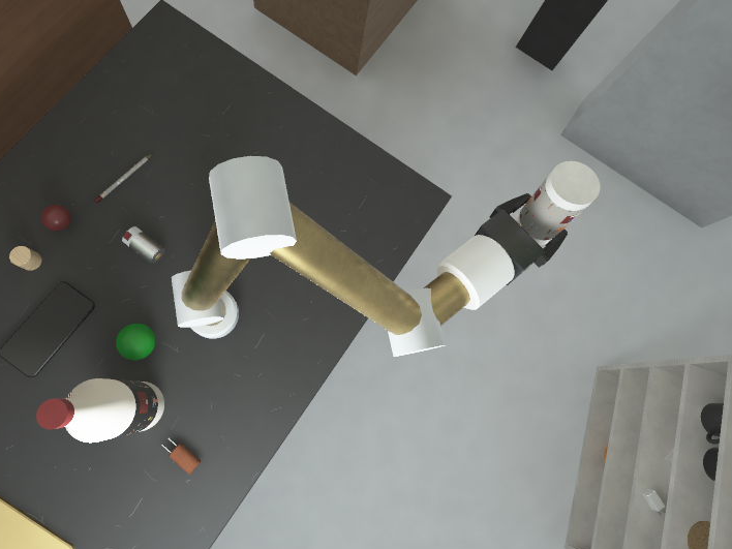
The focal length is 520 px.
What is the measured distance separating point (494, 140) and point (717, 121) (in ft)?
2.130

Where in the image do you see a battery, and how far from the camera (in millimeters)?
(143, 245), 836 millimeters

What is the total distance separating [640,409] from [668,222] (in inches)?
28.06

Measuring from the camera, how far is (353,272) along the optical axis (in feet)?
1.612

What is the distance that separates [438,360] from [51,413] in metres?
1.269

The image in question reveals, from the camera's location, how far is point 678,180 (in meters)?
1.751

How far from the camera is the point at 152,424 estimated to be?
0.791 metres

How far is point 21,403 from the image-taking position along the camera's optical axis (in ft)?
2.601

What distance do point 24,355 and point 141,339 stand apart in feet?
0.635

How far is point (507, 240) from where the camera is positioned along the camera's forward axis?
2.054 feet

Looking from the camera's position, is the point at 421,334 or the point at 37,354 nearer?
the point at 421,334

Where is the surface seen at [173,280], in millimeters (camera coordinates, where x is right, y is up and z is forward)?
(-261, -8, 698)

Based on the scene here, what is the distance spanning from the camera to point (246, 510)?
1.496 metres

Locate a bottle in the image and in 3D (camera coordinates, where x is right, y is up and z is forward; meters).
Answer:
(558, 201), at (0.219, 0.084, 0.596)

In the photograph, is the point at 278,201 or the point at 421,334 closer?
the point at 278,201

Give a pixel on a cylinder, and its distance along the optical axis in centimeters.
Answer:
(25, 257), 80.5 centimeters

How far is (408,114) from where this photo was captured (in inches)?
72.40

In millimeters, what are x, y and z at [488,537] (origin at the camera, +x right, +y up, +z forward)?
(359, -771, 1564)

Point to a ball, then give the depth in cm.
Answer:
(56, 217), 82.1 cm

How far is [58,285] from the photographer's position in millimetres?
829
